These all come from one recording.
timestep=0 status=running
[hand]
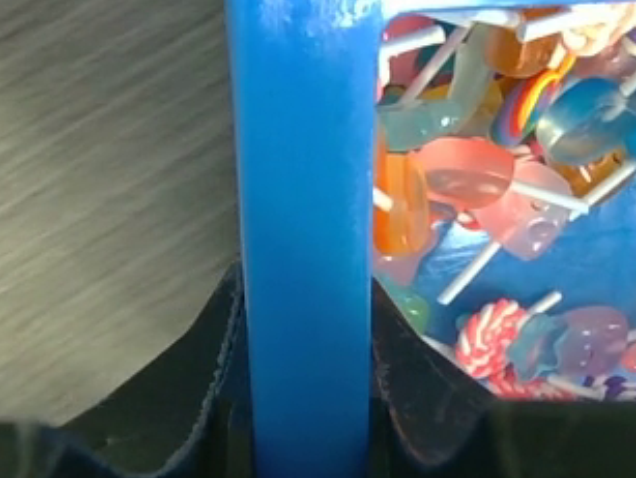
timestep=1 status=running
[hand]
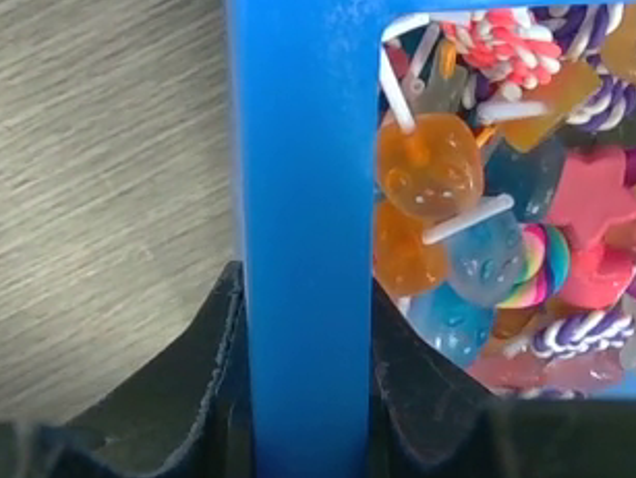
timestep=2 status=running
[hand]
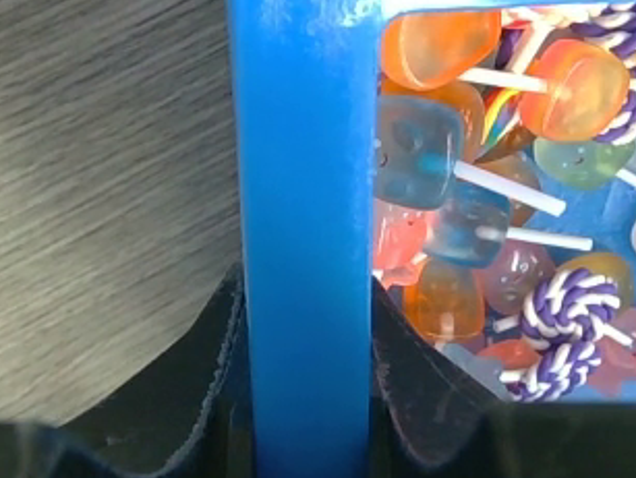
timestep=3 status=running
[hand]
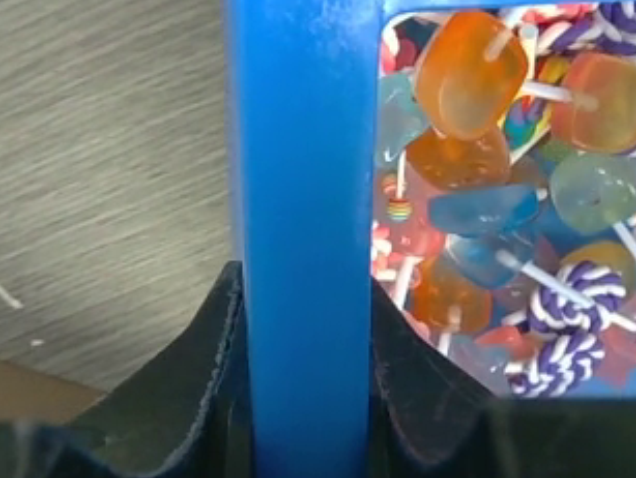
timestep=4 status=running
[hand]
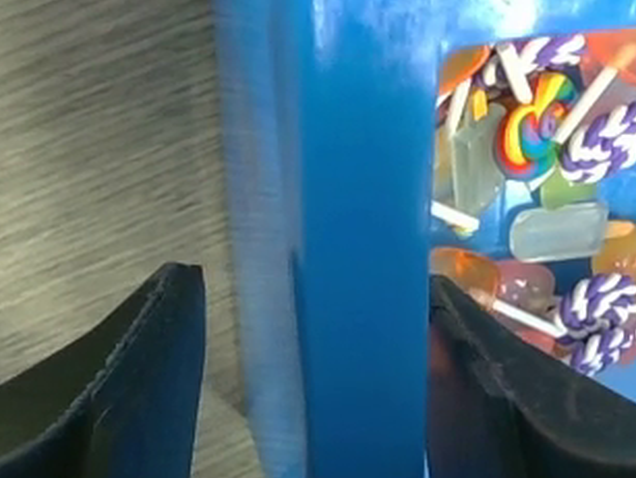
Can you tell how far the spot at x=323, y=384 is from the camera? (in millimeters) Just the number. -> 91
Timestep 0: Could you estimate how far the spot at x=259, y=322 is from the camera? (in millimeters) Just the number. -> 86
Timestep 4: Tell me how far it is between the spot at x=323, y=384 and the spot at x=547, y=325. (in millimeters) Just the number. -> 146
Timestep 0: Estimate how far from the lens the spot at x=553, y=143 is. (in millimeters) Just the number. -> 187
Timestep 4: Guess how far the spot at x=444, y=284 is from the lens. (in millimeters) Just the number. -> 131
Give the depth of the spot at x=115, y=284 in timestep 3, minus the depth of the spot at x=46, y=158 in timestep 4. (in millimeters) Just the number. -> 78
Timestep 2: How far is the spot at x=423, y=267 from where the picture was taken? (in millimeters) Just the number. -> 200
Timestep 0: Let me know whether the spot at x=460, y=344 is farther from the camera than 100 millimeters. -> yes
